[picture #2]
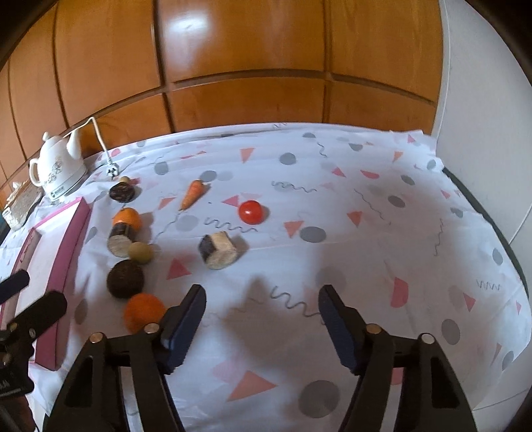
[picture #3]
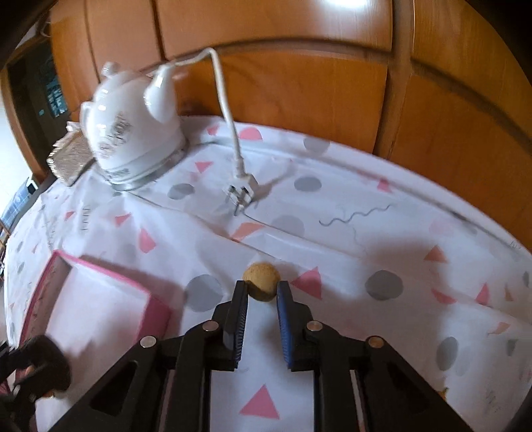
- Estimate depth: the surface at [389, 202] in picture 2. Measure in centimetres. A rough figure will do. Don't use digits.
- Twenty-seven centimetres.
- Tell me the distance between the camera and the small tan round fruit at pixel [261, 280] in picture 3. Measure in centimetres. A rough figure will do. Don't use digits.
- Twelve centimetres.
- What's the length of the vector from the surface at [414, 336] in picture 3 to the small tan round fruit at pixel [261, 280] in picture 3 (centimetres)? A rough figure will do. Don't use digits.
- Fourteen centimetres.
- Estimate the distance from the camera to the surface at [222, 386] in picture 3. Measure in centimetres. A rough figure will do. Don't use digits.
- Eleven centimetres.
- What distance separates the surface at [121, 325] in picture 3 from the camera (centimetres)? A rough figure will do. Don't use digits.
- Thirteen centimetres.
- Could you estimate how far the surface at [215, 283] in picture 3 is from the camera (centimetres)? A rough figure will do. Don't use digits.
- Fifteen centimetres.
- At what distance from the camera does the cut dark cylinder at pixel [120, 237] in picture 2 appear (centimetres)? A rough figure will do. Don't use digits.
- Nineteen centimetres.
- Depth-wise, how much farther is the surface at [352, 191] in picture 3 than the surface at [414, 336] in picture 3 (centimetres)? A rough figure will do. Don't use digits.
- Nine centimetres.
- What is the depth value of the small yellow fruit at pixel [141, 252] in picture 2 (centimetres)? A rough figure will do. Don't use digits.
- Twenty centimetres.
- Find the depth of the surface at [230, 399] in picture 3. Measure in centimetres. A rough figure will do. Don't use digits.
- Ten centimetres.
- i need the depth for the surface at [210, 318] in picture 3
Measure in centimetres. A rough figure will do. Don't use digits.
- Thirteen centimetres.
